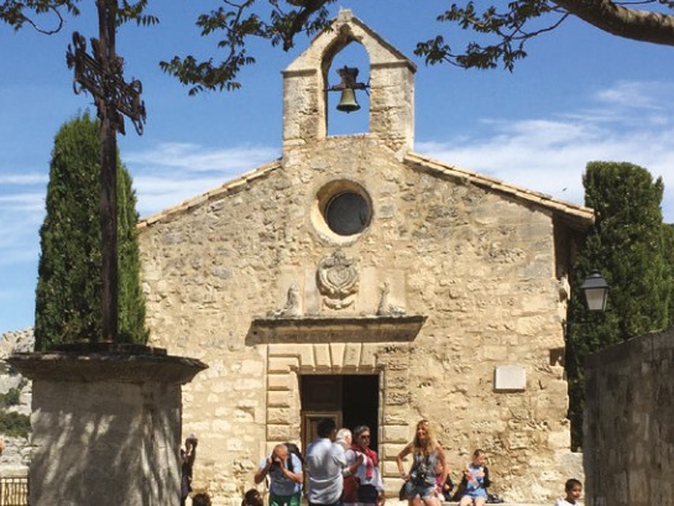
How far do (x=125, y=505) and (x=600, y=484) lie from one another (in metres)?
2.69

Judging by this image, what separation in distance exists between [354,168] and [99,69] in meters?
10.4

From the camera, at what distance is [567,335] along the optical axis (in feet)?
59.2

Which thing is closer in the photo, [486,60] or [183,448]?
[486,60]

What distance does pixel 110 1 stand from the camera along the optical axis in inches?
306

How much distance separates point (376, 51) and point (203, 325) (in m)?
4.34

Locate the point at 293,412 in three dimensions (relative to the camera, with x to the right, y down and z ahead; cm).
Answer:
(-57, 209, 1762)

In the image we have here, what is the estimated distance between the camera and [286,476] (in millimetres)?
12033

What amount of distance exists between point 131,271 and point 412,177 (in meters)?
3.95

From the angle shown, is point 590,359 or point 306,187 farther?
point 306,187

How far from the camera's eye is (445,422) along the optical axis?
17.2m

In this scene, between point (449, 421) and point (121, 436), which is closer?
point (121, 436)

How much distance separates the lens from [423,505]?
1248 cm

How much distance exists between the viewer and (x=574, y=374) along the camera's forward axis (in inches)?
694

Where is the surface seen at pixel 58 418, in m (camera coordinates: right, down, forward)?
(-1.50, 0.90, 7.17)

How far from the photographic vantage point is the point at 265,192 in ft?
59.6

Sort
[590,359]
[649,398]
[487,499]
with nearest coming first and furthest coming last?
1. [649,398]
2. [590,359]
3. [487,499]

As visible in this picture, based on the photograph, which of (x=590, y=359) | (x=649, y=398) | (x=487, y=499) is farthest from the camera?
(x=487, y=499)

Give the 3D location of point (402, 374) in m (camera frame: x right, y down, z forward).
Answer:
(0.84, 1.56, 17.48)

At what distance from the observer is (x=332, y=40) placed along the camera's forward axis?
18071mm

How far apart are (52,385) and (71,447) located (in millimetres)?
350

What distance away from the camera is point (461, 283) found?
17.5 meters

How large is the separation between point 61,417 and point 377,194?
11.1 meters
